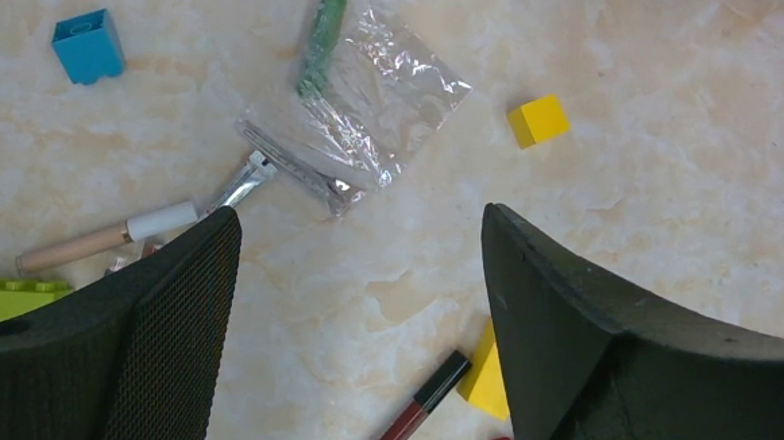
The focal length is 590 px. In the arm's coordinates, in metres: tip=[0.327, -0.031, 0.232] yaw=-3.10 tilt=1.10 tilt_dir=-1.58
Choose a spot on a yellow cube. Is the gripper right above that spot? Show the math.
Yellow cube: at (539, 122)
Going straight down, the gripper lands at: (328, 253)
Error right in the picture: about 0.127 m
Error up in the picture: about 0.079 m
Picture right, in the arm's axes = (cos(yaw), sin(yaw)) = (cos(-3.10), sin(-3.10)) = (-0.999, -0.042)
Picture up, in the arm's axes = (-sin(yaw), cos(yaw)) = (0.042, -0.999)
Move = error right * picture right + error up * picture up = 0.127 * (-0.999, -0.042) + 0.079 * (0.042, -0.999) = (-0.124, -0.084) m
New position = tip + move = (0.327, -0.031) + (-0.124, -0.084) = (0.203, -0.115) m
Length of the move = sqrt((-0.124)^2 + (-0.084)^2) = 0.150 m
Lined up (within 0.02 m)? 0.150 >= 0.02, so no
